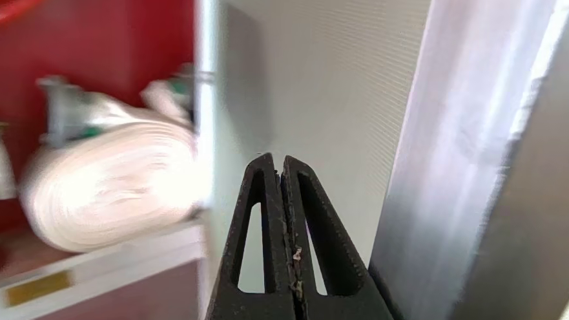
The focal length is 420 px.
Query: please estimate depth for point <129, 114>
Answer in centimeters. Round it. Write numbers in words.
Result: sixty-three centimetres
Query: From where this photo was taken, how far away is point <20, 32> (centimeters)? Round it. Write numbers in words.
Result: fifty-nine centimetres
Query: What's the distance to point <61, 45> from the camera position (centimeters)? Round it. Write numbers in words.
Result: sixty-three centimetres
Query: If I drew a straight line from point <105, 299> to point <129, 114>, how long would it be (centimeters)? Round it. Write numbers in words.
Result: thirty-one centimetres
Query: depth of point <105, 299>
Answer in centimeters. Round it. Write numbers in words.
Result: sixty-six centimetres
Query: point <356, 40> vs point <97, 38>, which is further away
Result: point <97, 38>
Query: How far is point <32, 240> from where the picture was taken (centimeters)? Round it. Write numbers in words.
Result: sixty-five centimetres
Query: If I drew a straight line from point <32, 240> to point <61, 45>, how long would it be (centimeters)? Round it. Write numbers in words.
Result: thirty-two centimetres
